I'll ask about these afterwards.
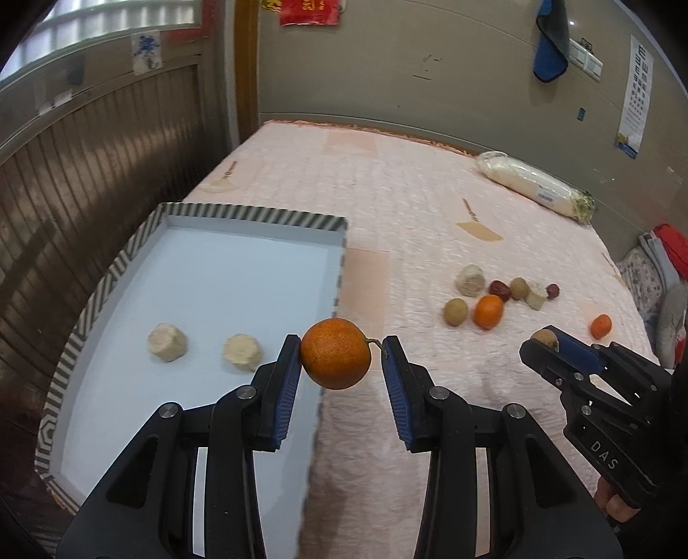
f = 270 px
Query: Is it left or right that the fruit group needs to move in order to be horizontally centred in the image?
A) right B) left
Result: B) left
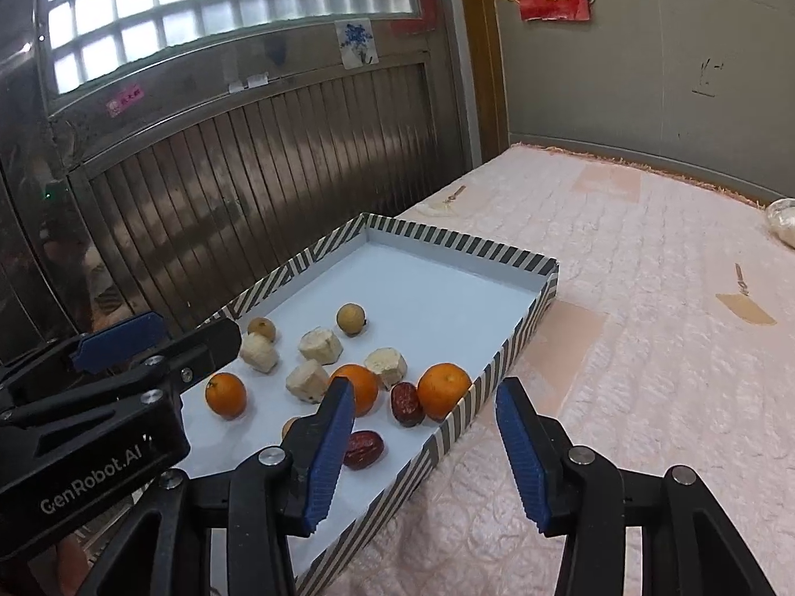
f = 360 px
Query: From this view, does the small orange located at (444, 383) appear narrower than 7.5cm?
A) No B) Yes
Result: B) Yes
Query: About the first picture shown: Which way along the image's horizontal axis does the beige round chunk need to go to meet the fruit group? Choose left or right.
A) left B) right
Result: B) right
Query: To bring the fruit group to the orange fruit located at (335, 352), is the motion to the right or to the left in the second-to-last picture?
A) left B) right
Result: A) left
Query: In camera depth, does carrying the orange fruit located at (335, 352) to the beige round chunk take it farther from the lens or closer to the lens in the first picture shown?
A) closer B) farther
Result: B) farther
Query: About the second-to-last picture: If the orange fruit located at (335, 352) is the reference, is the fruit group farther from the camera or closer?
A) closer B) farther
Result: B) farther
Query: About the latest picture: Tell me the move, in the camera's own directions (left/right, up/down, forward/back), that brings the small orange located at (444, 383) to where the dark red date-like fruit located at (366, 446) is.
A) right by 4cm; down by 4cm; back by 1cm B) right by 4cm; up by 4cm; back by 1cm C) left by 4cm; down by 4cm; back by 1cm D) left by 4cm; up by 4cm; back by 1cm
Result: C) left by 4cm; down by 4cm; back by 1cm
